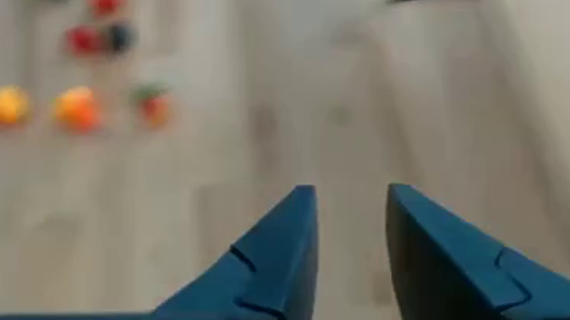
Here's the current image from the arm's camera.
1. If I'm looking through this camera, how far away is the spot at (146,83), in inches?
17.4 in
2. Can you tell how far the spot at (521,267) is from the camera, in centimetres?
6.9 cm
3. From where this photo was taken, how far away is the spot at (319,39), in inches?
17.8 in
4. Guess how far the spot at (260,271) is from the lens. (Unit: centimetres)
7.0 cm
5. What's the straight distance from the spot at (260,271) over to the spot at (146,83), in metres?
0.397 m
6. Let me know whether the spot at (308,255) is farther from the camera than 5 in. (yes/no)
No
